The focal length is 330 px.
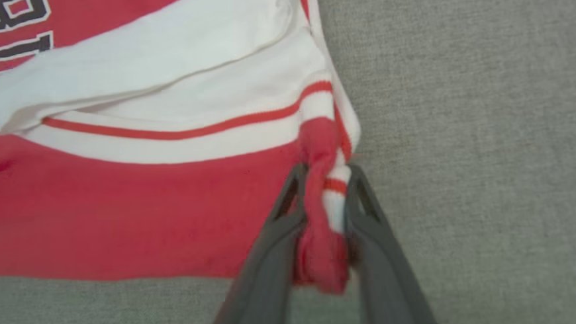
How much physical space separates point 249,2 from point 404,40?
0.07 meters

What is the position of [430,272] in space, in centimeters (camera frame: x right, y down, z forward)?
(5.6, 4.4, 12.3)

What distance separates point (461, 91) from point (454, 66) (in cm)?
1.1

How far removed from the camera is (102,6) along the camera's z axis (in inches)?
6.51

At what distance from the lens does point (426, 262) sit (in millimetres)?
123

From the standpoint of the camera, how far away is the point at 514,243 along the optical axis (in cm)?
11.6

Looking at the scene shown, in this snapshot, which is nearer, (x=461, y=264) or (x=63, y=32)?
(x=461, y=264)

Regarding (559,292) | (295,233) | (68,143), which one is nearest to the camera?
(295,233)

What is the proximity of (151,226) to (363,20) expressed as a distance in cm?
12.4

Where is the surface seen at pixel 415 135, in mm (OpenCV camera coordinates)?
(52, -11, 127)

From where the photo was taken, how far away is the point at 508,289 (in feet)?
0.38

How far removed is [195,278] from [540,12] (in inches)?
7.22

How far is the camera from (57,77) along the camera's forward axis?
0.14m

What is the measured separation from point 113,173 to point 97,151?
0.01 m

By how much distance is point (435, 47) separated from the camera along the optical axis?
12.8cm

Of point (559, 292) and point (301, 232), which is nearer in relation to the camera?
point (301, 232)

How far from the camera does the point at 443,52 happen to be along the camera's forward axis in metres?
0.13

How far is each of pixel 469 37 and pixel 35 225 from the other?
203 mm

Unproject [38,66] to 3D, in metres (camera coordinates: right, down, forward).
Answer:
(-0.103, -0.040, 0.144)

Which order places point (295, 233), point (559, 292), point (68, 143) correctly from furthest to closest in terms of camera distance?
point (68, 143)
point (559, 292)
point (295, 233)

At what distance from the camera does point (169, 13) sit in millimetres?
139

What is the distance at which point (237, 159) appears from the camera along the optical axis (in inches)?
5.30

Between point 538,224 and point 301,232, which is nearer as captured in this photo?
point 301,232
